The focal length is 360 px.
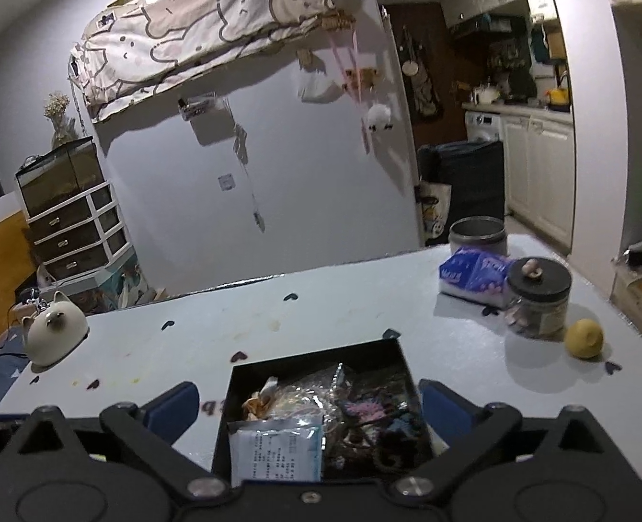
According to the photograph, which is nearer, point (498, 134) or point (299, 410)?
point (299, 410)

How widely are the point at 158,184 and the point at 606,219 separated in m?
2.114

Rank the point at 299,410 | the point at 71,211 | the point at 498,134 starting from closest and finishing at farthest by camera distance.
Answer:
the point at 299,410, the point at 71,211, the point at 498,134

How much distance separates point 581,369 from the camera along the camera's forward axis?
353 millimetres

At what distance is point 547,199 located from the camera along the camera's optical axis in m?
1.995

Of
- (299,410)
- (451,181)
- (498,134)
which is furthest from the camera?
(498,134)

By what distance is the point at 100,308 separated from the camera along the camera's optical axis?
1.122 m

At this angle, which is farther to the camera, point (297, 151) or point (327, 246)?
point (327, 246)

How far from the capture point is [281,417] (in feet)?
1.081

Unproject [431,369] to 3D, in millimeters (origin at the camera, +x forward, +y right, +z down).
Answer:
(432, 145, 139)

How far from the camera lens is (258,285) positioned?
753 mm

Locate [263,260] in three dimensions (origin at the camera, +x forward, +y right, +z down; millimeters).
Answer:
(1418, -231, -5)

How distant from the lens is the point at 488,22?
213.8cm

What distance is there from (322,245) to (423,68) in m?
2.559

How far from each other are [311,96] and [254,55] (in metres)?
0.254

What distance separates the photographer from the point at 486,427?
0.072m

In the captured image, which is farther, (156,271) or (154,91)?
(156,271)

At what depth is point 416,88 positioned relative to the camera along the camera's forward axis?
302.0 centimetres

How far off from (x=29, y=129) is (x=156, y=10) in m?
0.766

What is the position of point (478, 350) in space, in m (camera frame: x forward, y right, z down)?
(0.441, 0.216, 0.118)

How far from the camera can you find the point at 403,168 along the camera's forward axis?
50.51 inches

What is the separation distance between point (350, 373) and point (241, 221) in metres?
1.067

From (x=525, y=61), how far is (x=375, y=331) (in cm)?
301.6
